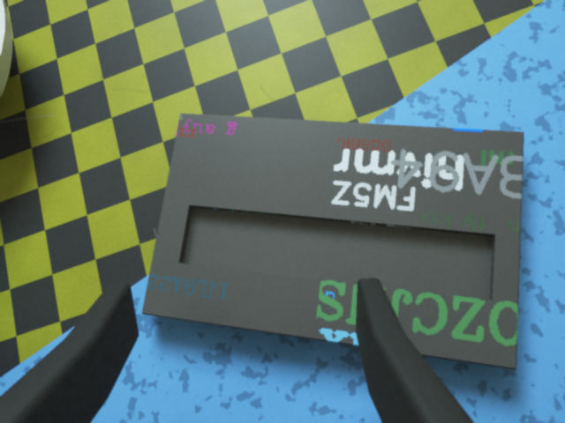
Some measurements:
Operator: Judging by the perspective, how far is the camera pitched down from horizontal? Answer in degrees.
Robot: about 73 deg
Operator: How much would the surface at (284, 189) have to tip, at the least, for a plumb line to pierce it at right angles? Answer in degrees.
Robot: about 0 deg
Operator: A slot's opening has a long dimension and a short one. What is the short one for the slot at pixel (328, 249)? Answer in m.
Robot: about 0.02 m
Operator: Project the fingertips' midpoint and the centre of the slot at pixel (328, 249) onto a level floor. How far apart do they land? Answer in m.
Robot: about 0.03 m
